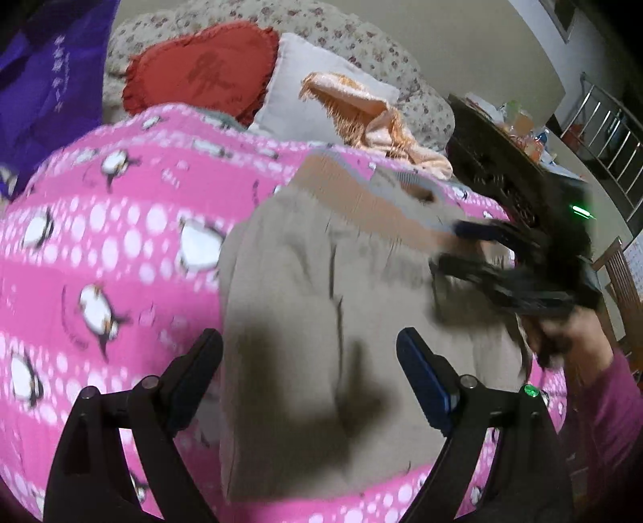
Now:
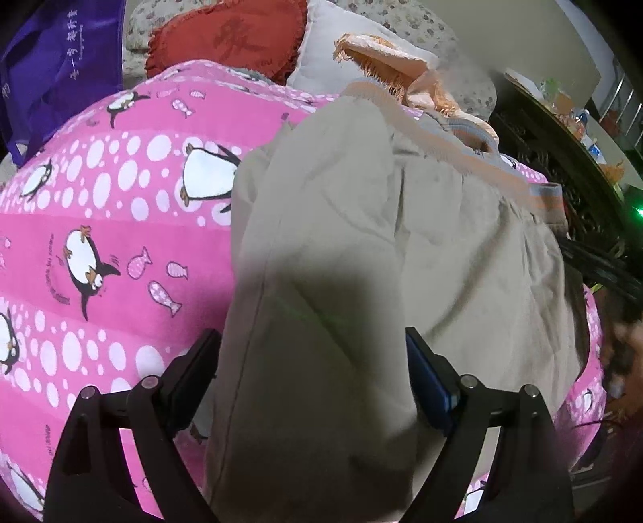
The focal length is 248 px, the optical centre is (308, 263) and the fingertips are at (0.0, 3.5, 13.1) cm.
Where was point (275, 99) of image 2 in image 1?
[246, 159]
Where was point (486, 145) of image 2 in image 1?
[432, 195]
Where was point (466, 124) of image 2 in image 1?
[416, 173]
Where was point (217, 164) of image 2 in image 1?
[205, 239]
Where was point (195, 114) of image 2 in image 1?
[183, 186]
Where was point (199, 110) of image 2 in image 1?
[186, 183]
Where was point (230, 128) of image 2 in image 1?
[213, 202]
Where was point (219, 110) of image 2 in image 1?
[202, 183]
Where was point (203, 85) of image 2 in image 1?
[186, 153]
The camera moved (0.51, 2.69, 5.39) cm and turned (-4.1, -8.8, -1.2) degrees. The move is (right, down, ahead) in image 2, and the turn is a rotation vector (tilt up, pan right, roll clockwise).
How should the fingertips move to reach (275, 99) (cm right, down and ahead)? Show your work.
Match in image 1: (246, 159)
Lens distortion: too large to triangulate
Depth: about 21.1 cm
Right of the camera: about -3.4 cm
Down from the camera: about -16.7 cm
From the fingertips = (right, down, depth) - fingertips = (-3.4, -16.7, 21.1) - (0.0, 3.5, 13.1) = (-3.4, -20.2, 8.0) cm
Would the fingertips close on that exact spot? no
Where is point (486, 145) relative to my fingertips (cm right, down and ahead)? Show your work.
Match in image 1: (432, 195)
Lens distortion: too large to triangulate
Depth: about 19.7 cm
Right of the camera: about 19.6 cm
Down from the camera: about -12.9 cm
From the fingertips = (right, down, depth) - fingertips = (19.6, -12.9, 19.7) - (0.0, 3.5, 13.1) = (19.6, -16.4, 6.6) cm
Would the fingertips close on that exact spot? no
